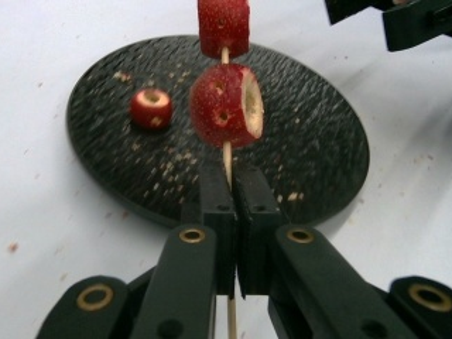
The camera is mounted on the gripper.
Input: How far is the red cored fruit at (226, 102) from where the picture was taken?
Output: approx. 8.2 cm
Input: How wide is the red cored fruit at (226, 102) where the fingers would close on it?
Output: approx. 2.1 cm
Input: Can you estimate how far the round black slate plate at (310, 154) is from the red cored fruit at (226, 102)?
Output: approx. 14.6 cm
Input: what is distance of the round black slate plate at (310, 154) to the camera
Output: approx. 21.0 cm
